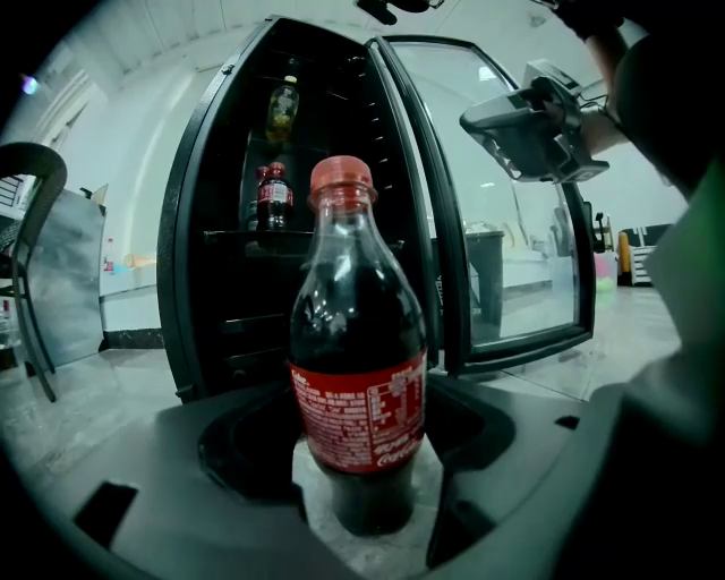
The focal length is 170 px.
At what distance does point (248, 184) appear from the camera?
1.252ft

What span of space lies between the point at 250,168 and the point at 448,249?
569mm

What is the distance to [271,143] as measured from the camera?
41.1 centimetres

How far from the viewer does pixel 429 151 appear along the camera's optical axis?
0.243 m

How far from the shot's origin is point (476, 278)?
1.211 ft

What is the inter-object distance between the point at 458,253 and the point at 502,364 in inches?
7.85

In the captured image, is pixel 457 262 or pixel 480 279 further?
pixel 480 279

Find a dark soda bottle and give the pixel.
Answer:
[357, 374]

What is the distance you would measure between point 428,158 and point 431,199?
8.1 centimetres

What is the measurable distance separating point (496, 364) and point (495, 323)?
18.3cm

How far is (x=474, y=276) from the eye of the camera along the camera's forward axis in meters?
0.370

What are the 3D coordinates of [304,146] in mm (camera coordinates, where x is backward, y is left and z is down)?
(-468, 200, -503)

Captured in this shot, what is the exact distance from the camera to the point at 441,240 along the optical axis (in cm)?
25.7

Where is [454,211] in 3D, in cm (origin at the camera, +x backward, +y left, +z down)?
(-24.6, -15.2, -13.3)

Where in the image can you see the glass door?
(497, 203)

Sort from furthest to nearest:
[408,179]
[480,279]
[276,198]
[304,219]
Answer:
[304,219] → [480,279] → [408,179] → [276,198]

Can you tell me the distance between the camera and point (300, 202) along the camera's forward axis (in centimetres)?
48.0

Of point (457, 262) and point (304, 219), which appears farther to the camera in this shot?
point (304, 219)

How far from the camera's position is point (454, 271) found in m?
0.244
